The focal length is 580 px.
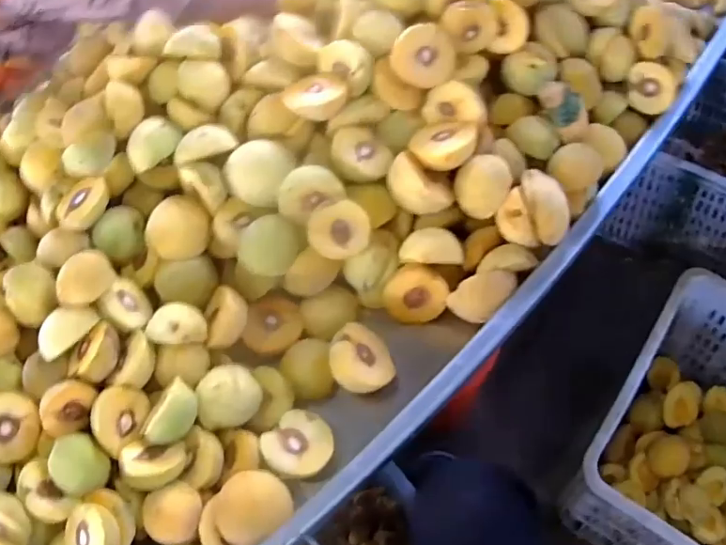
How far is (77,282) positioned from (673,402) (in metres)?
0.861

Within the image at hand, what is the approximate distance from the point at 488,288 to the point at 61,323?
42.6 cm

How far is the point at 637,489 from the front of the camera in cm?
73.7

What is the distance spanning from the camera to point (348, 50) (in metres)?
0.592

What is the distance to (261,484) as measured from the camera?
0.497 metres

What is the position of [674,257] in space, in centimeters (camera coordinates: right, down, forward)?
(62.3, -3.5, 103.4)

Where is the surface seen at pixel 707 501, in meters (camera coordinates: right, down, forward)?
(0.533, 0.335, 0.715)

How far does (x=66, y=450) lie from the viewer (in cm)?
47.3

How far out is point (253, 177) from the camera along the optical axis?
23.06 inches

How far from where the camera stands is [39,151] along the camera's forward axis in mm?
620

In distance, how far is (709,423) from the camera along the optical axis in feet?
2.595

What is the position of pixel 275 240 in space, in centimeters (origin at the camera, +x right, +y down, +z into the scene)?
(-8.8, -3.2, 58.0)

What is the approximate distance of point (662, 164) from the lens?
34.87 inches

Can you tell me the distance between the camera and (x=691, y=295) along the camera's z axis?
2.469 ft
